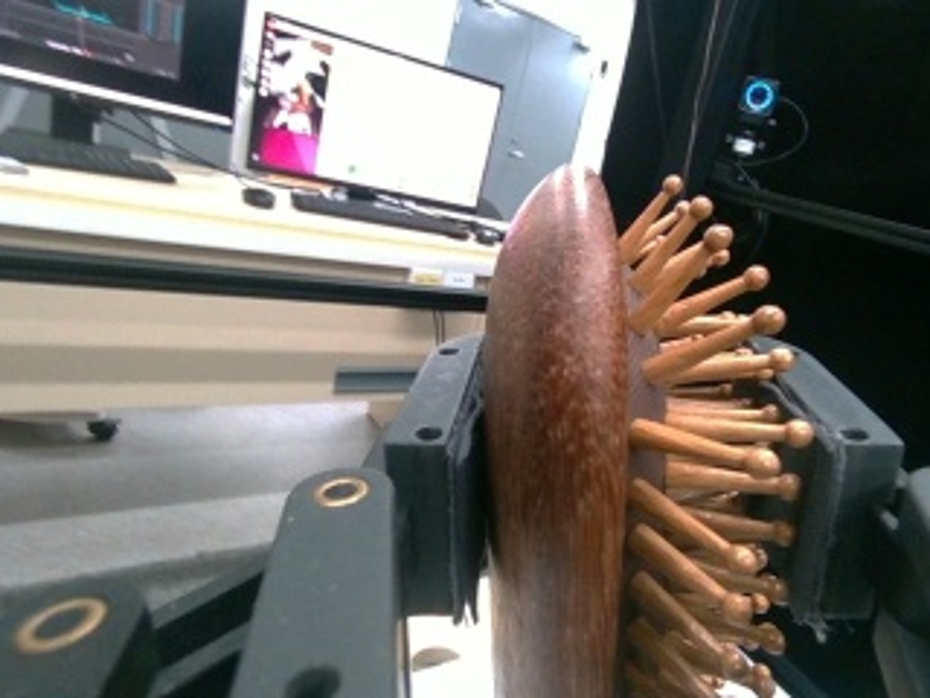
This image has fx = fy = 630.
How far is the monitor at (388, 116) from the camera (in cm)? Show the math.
Physical span ≈ 61.0 cm
Opposite edges: (254, 89), (493, 138)
Span in pixels = sqrt((493 - 254)^2 + (138 - 89)^2) = 244 px
Depth = focal length * physical span / span in pixels = 630 * 61.0 / 244 = 157.5 cm
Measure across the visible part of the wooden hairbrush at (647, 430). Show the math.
Physical span ≈ 4.5 cm
Opposite edges: (485, 435), (808, 426)
Span in pixels = sqrt((808 - 485)^2 + (435 - 426)^2) = 323 px
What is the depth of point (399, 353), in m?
1.542
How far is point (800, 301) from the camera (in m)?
1.351
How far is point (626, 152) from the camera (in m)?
1.341
